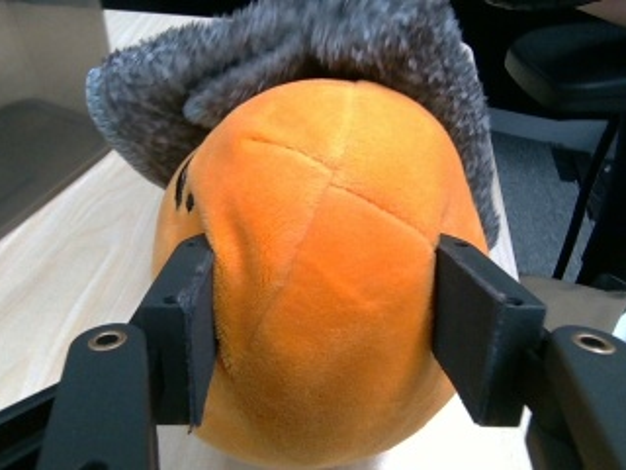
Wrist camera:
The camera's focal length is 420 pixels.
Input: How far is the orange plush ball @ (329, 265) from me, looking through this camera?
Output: About 8.2cm from the camera.
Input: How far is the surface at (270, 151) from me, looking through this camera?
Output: About 8.6cm from the camera.
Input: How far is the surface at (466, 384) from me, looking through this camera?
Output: About 8.2cm from the camera.
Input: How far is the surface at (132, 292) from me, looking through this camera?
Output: About 21.7cm from the camera.
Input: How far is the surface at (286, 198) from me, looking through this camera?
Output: About 8.4cm from the camera.
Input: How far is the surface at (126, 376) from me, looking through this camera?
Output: About 5.6cm from the camera.
